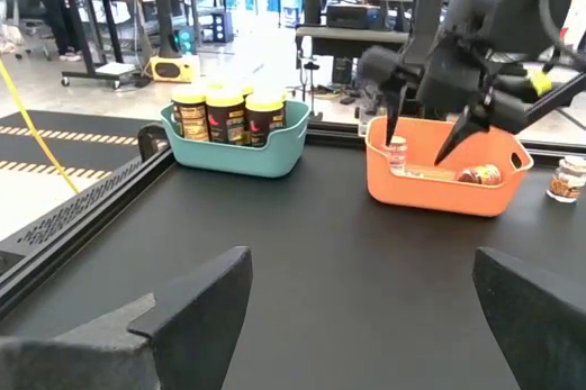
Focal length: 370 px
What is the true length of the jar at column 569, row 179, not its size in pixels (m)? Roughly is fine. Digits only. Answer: 0.07
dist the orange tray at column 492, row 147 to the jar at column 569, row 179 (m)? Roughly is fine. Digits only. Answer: 0.11
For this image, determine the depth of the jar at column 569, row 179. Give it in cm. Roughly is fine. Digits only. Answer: 50
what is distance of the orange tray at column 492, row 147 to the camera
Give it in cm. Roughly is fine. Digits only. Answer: 53
